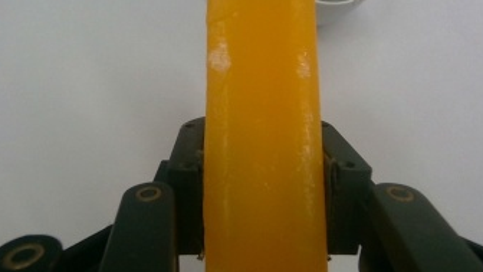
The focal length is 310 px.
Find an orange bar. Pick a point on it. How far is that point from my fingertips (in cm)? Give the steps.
Where the fingertips would meet: at (252, 143), depth ≈ 11.2 cm
Orange bar: at (263, 170), depth ≈ 7.8 cm
Ahead = object depth - fingertip depth = 7.8 - 11.2 = -3.4 cm
Right of the fingertips ≈ 0.0 cm
Down from the fingertips ≈ 0.5 cm
Distance = sqrt(ahead^2 + right^2 + down^2) = sqrt((-3.4)^2 + 0.0^2 + 0.5^2) = 3.4 cm
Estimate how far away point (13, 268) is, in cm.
5.2
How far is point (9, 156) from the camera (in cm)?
20.7
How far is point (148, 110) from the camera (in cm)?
21.8
